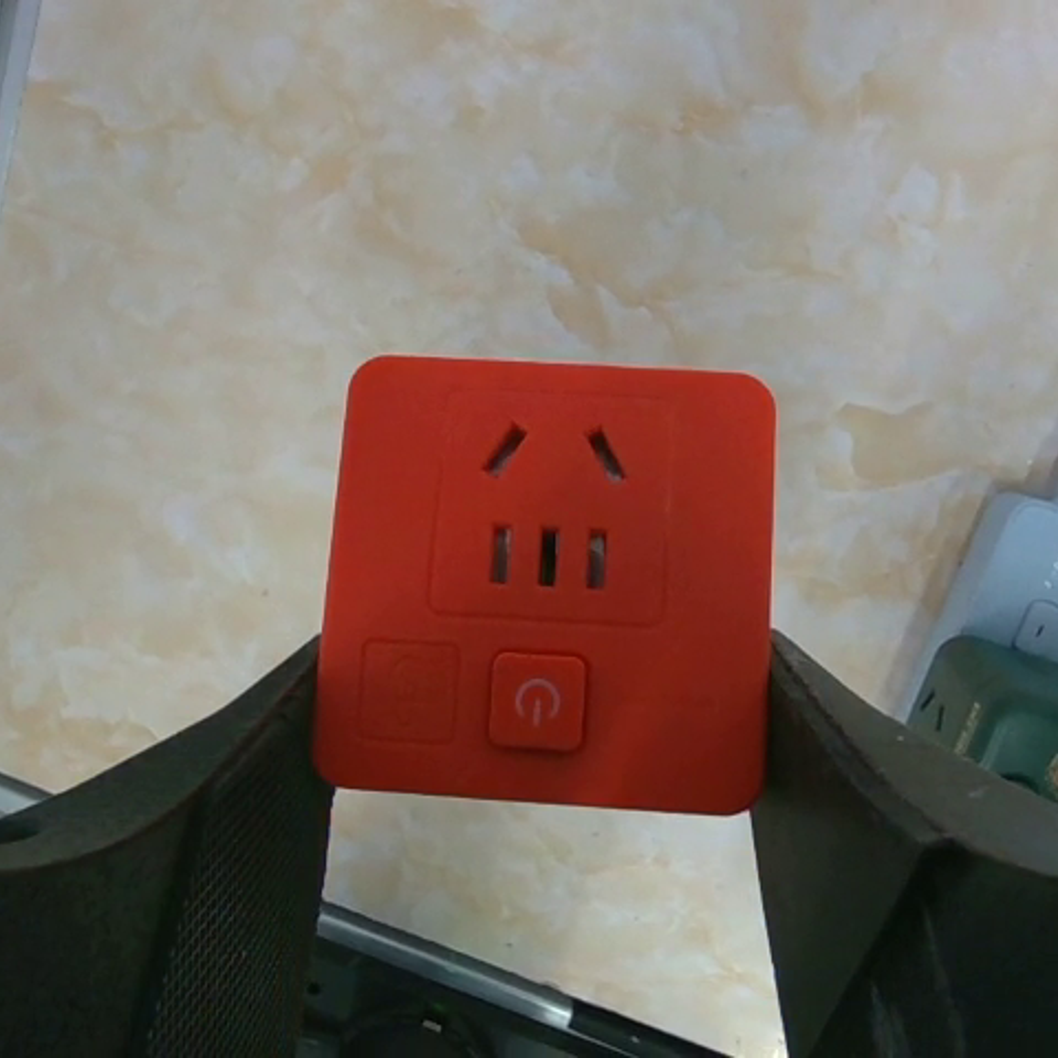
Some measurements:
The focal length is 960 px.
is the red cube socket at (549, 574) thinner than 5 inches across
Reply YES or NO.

YES

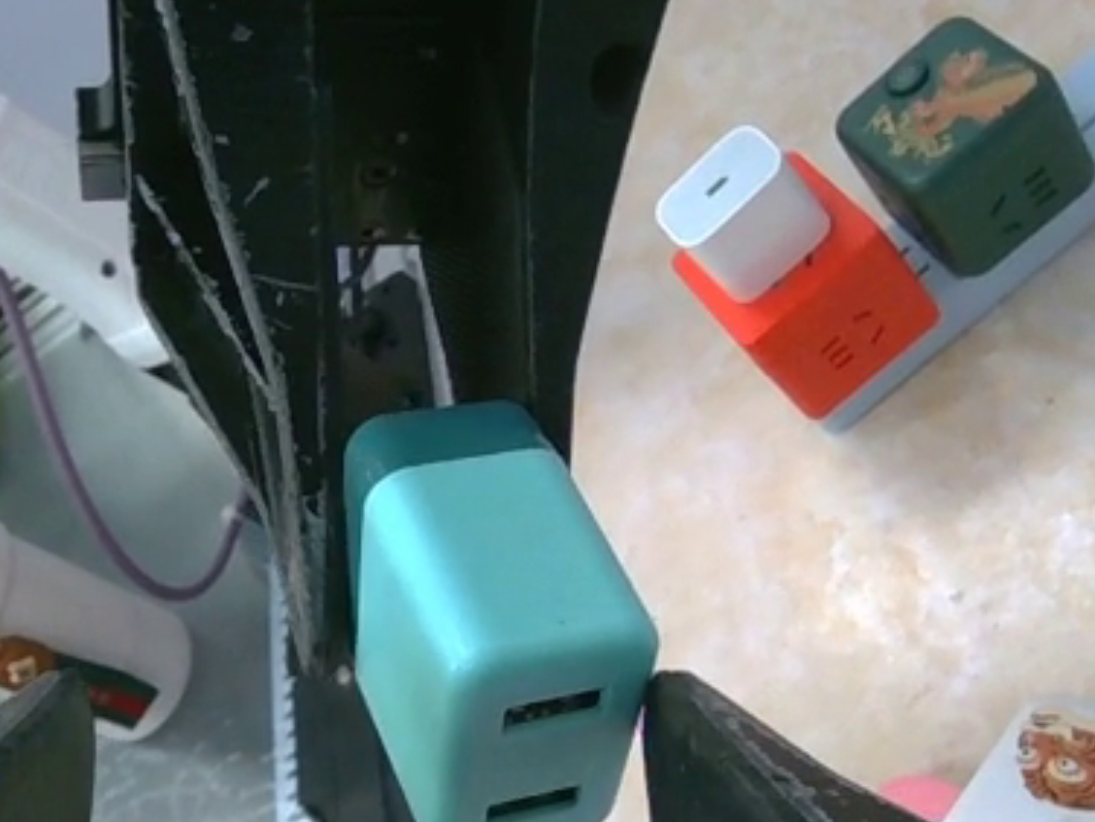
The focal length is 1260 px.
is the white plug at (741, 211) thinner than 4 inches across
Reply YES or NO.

YES

